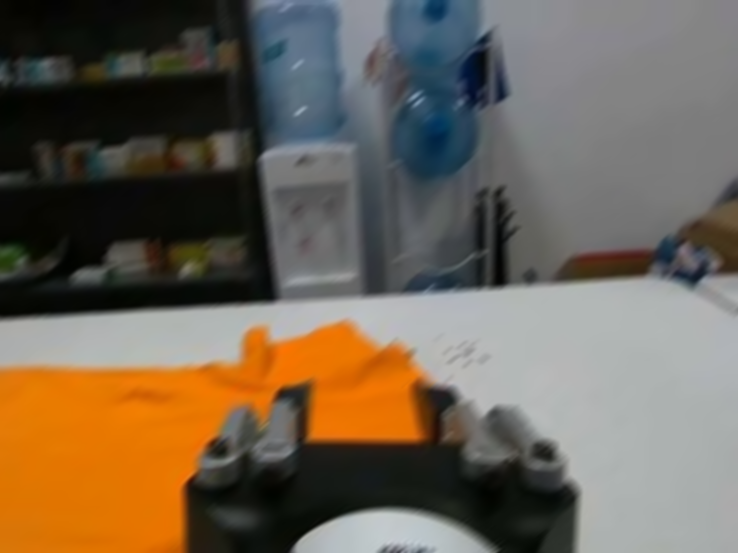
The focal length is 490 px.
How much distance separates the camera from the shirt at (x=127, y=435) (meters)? 0.38 m
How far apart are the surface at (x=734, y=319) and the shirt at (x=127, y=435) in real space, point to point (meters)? 0.58 m
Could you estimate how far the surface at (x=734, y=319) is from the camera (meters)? 0.51 m
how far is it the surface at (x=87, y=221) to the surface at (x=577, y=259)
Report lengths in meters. 1.98 m
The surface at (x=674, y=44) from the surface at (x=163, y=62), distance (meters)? 1.80 m
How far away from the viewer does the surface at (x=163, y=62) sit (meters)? 1.64 m
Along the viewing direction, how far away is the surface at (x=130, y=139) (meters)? 1.84 m
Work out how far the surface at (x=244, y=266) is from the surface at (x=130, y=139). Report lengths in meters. 0.67 m
